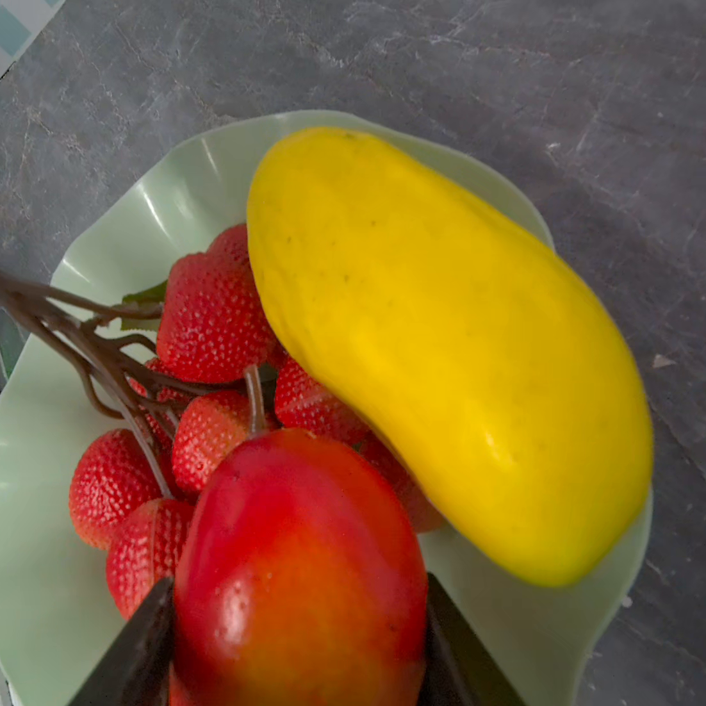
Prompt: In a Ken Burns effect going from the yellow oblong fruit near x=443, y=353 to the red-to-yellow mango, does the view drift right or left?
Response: left

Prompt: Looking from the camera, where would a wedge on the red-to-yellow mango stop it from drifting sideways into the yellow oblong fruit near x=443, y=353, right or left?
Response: right

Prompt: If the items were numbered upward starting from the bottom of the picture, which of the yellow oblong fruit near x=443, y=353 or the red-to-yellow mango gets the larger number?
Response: the yellow oblong fruit

